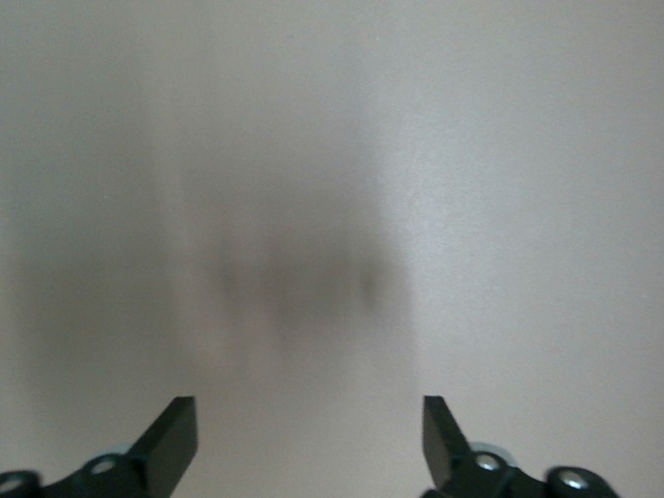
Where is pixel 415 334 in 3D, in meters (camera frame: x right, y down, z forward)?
(0.054, 0.055, 0.271)

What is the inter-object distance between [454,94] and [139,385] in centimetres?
29.5

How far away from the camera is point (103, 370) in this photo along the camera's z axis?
11.40 inches

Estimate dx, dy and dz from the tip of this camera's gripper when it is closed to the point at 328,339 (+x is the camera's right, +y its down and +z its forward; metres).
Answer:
(0.006, -0.003, 0.111)

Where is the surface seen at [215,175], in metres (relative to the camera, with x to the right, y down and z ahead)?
(-0.081, -0.052, 0.270)

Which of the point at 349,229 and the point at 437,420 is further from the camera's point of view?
the point at 349,229

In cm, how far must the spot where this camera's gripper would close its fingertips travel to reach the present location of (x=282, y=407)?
12.9

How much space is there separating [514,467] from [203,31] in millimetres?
287

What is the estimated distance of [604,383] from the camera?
26.4 centimetres

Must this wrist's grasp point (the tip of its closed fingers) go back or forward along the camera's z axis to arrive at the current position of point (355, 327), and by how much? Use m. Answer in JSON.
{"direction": "forward", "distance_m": 0.109}

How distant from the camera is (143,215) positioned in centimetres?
27.6

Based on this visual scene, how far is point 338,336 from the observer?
0.28 m

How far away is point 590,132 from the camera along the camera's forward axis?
0.25m

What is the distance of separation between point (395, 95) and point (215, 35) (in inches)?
4.89

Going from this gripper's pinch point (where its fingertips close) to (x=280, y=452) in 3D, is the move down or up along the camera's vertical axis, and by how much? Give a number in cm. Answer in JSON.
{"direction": "down", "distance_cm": 8.0}

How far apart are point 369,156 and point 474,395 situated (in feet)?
0.58

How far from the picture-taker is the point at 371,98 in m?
0.26

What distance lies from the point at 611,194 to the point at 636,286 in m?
0.06

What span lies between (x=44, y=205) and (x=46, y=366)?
4.63 inches

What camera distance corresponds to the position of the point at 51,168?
278 millimetres

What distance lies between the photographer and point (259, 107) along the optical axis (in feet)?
0.86

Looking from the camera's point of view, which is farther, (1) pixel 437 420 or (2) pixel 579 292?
(2) pixel 579 292

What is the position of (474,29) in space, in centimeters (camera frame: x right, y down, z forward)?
(8.7, -14.0, 24.9)

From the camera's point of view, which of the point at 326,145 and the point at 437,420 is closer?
the point at 437,420

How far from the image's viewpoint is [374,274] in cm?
26.9
